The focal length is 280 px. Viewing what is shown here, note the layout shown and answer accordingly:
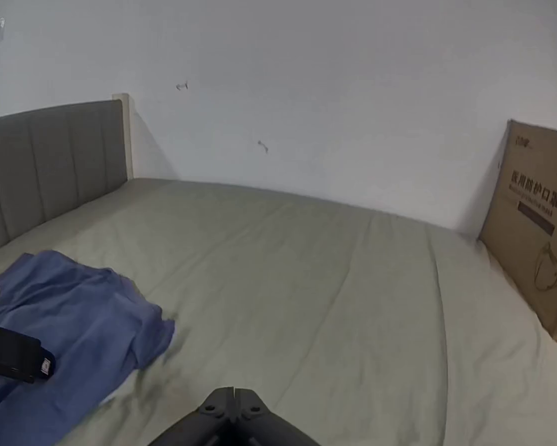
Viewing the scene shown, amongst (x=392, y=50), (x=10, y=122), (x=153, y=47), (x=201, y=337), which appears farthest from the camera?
(x=153, y=47)

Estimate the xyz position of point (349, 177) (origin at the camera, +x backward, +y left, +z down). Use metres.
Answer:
(-1.037, -0.261, -0.169)

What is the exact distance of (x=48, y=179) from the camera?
686mm

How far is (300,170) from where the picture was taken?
106.1 centimetres

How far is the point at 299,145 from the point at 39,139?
2.843 feet

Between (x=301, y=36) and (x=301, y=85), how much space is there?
186 mm

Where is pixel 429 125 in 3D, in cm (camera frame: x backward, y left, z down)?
(-91.5, -54.2, -36.1)

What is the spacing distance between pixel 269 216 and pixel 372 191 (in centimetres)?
44.1

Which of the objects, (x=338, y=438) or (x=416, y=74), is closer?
(x=338, y=438)

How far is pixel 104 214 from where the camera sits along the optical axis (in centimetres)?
74.9

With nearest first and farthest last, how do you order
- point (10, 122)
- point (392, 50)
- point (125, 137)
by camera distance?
point (10, 122) → point (392, 50) → point (125, 137)

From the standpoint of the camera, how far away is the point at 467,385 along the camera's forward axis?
1.099ft

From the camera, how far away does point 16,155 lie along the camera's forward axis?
55.1 cm

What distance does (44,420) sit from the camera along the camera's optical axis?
0.613ft

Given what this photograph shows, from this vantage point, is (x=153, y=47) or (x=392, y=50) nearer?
(x=392, y=50)

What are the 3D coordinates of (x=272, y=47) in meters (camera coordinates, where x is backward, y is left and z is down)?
(-0.913, -0.004, -0.631)

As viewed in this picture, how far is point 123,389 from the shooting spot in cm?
26.4

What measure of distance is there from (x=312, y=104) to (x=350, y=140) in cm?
18.2

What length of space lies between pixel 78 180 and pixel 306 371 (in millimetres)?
937

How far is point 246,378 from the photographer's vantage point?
0.317 metres

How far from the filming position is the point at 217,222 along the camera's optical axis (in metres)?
0.755

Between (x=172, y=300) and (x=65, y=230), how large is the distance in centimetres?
46.2

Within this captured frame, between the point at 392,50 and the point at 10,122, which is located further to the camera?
the point at 392,50
